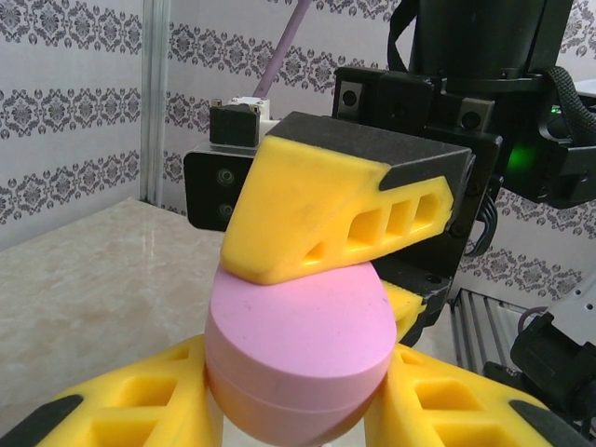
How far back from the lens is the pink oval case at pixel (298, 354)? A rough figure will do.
Around 64 millimeters.
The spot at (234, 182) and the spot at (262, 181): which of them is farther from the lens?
The spot at (234, 182).
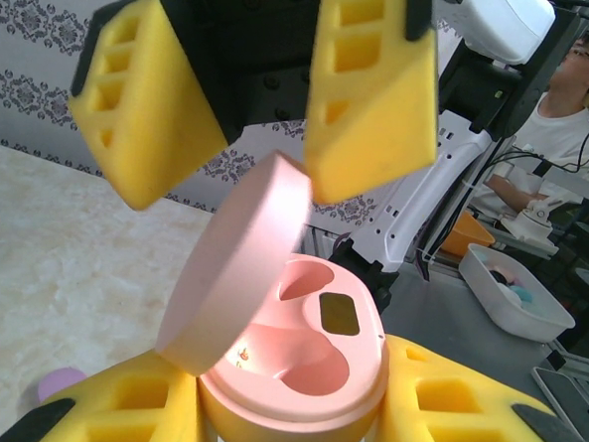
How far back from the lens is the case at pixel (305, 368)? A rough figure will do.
Around 76 millimeters.
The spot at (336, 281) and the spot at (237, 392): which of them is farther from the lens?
The spot at (336, 281).
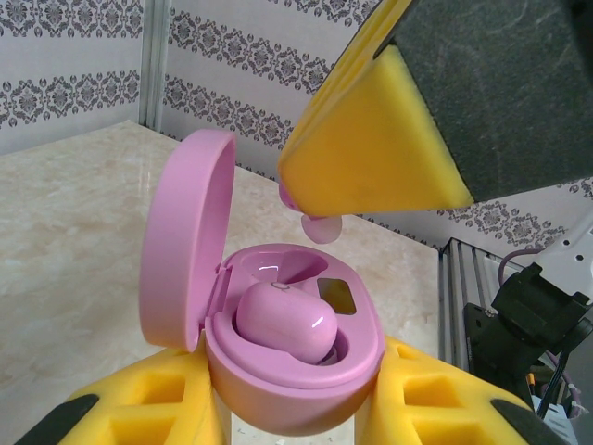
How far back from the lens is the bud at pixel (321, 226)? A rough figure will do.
Around 96 millimeters.
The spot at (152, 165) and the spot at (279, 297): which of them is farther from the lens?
The spot at (152, 165).
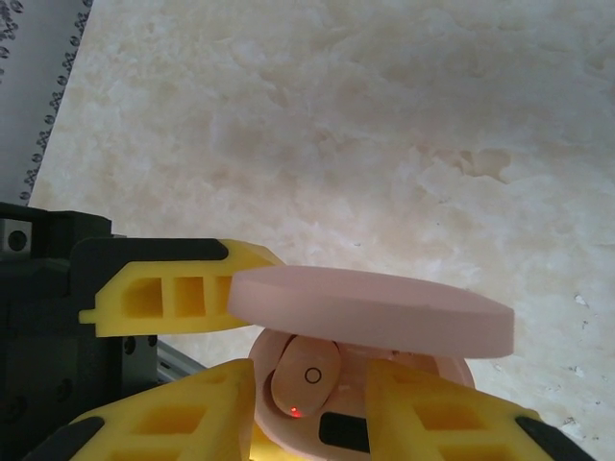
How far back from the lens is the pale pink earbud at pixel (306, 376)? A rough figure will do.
Around 95 millimeters.
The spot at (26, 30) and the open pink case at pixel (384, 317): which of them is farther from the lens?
The spot at (26, 30).
